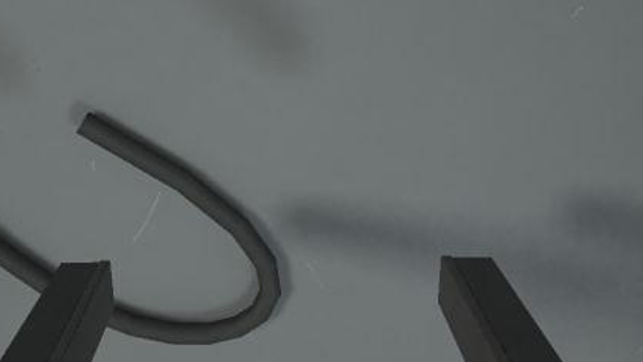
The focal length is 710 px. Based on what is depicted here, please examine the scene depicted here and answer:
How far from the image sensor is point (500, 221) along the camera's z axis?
0.208 metres

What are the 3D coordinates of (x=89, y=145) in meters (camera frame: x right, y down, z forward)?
(-0.061, -0.009, 0.183)

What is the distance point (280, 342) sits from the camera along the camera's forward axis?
0.212 m

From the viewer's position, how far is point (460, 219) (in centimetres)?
20.6

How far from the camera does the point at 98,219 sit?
191 mm

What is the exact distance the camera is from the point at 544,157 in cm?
20.3

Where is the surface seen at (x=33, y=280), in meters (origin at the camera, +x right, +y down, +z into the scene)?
(-0.078, 0.027, 0.188)

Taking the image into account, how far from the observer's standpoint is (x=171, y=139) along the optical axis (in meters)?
0.186

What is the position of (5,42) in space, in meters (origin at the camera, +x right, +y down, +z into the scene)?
(-0.078, -0.034, 0.171)

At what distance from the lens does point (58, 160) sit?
0.603 feet

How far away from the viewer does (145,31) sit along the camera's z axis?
17.5 centimetres

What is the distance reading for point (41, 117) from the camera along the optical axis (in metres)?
0.179
